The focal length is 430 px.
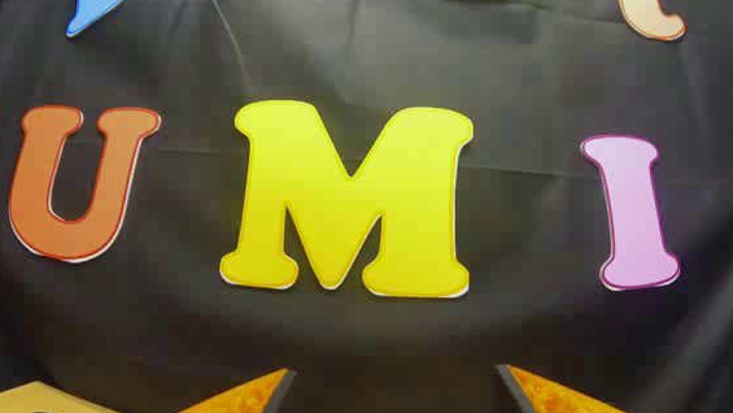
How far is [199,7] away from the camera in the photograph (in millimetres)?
665

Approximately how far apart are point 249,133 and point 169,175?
0.506 feet

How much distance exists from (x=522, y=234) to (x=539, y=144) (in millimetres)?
172

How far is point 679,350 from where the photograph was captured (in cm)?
59.2

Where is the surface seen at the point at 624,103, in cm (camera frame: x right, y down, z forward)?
(47.5, -21.4, 64.6)

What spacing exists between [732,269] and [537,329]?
45.6cm

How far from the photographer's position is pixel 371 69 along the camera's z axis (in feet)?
2.175

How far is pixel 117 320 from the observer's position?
59.3 cm

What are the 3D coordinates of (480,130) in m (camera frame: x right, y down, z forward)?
(0.183, -0.138, 0.646)

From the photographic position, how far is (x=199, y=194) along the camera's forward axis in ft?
2.032

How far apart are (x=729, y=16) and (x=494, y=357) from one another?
3.458 ft

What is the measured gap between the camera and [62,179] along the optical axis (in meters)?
0.603

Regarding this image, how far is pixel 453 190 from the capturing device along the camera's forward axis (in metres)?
0.626

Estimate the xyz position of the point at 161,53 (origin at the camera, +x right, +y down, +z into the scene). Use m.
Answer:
(-0.374, -0.302, 0.641)

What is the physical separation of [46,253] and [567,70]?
39.96 inches

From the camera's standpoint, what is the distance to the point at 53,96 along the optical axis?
62.0cm

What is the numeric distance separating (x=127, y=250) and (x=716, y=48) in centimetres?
126.6

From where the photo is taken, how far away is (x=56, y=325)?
570 millimetres
